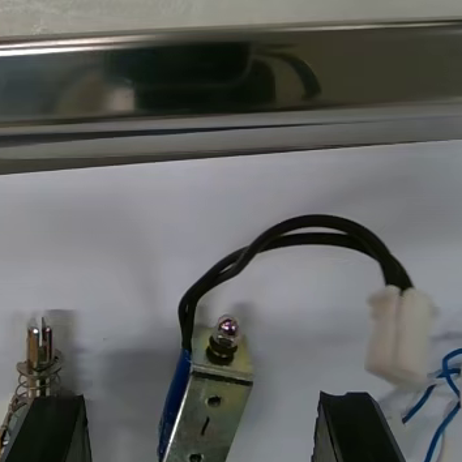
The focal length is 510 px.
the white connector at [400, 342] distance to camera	12.0 cm
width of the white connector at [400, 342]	1.4 cm
